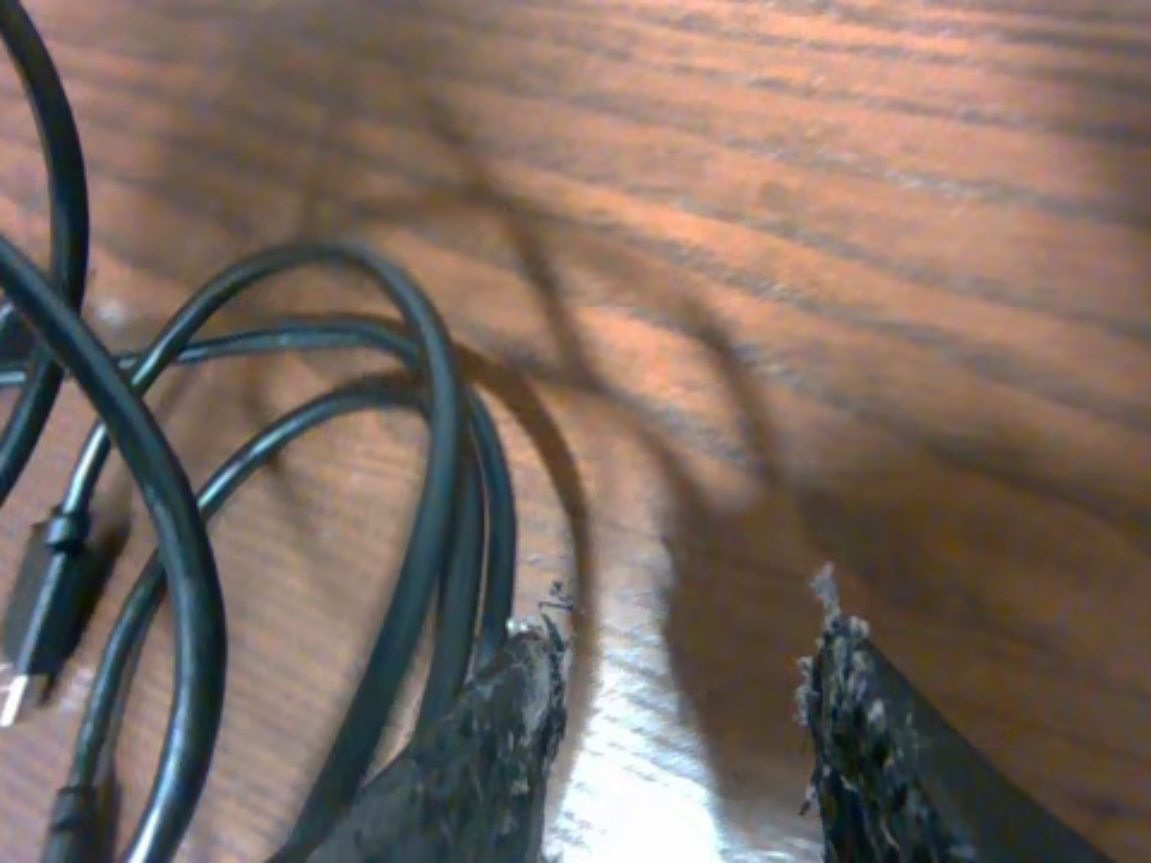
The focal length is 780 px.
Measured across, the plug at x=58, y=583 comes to 0.016 m.
